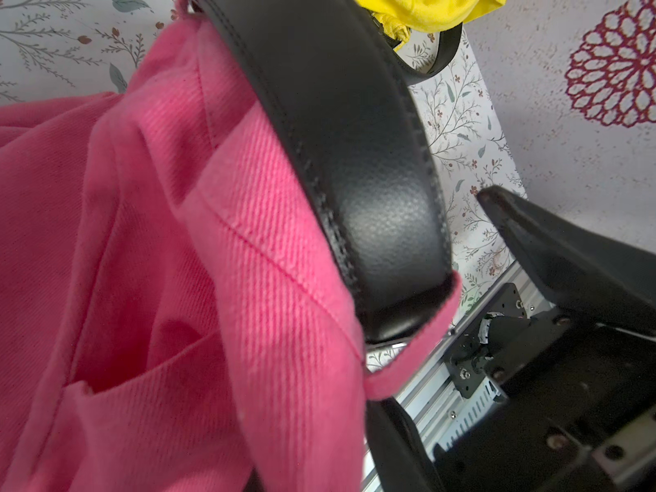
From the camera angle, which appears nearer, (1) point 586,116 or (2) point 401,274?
(2) point 401,274

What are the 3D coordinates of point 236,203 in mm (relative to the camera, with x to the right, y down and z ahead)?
(-20, -9, 58)

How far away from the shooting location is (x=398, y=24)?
343 millimetres

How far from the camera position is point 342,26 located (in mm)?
66

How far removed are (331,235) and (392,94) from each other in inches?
1.34

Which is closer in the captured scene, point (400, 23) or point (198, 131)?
point (198, 131)

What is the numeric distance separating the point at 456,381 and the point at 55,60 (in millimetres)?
558

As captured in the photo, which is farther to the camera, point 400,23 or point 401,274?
point 400,23

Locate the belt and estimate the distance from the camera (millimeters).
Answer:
(374,171), 64 millimeters

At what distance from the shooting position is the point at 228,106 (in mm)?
72

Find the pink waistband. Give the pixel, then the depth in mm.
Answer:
(267,238), 59 mm

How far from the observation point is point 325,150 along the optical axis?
61 millimetres

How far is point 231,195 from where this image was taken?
58mm

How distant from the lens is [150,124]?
0.073 meters

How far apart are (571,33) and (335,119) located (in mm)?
624

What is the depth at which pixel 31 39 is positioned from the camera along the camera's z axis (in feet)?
0.667

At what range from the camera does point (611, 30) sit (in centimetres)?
44.3

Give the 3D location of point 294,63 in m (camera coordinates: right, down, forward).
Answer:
(-0.008, -0.039, 0.062)

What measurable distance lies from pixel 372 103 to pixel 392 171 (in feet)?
0.050
